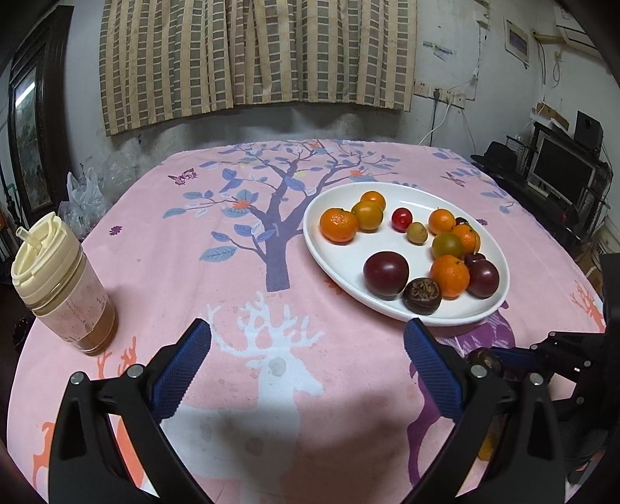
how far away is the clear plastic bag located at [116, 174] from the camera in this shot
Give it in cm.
74.7 cm.
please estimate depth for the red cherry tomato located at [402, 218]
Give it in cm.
28.3 cm.
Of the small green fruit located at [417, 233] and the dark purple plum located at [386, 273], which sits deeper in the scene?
The small green fruit.
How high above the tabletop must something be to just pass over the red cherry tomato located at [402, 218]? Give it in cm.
2.8 cm.
